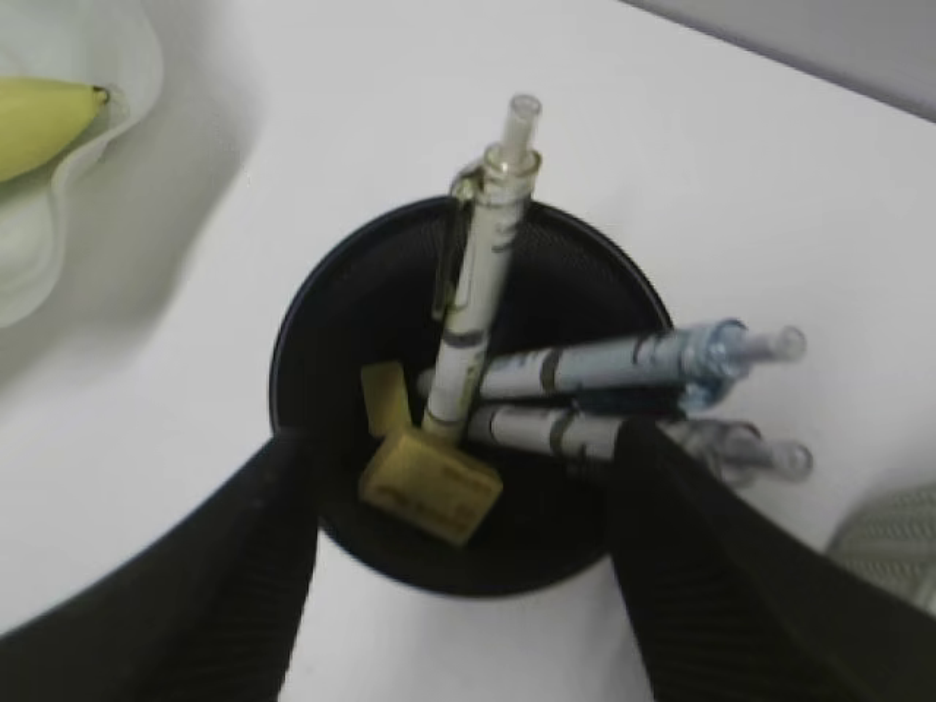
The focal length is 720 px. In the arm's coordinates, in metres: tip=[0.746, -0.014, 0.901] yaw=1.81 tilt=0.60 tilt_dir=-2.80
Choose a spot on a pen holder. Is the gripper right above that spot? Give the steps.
Pen holder: pixel (361, 307)
Where the gripper would land: (476, 464)
Gap right in the picture ≈ -0.028 m
Gap up in the picture ≈ 0.039 m
Picture right, in the arm's axes = (cos(yaw), sin(yaw)) = (cos(1.81), sin(1.81)) = (-0.237, 0.972)
Picture up, in the arm's axes = (-sin(yaw), cos(yaw)) = (-0.972, -0.237)
Move = gap right · picture right + gap up · picture up = -0.028 · (-0.237, 0.972) + 0.039 · (-0.972, -0.237) = (-0.031, -0.036) m
Goal = tip + move = (0.746, -0.014) + (-0.031, -0.036) = (0.715, -0.050) m
Length of the move = √((-0.031)² + (-0.036)²) = 0.048 m
Lined up (within 0.02 m)? 0.048 ≥ 0.02, so no
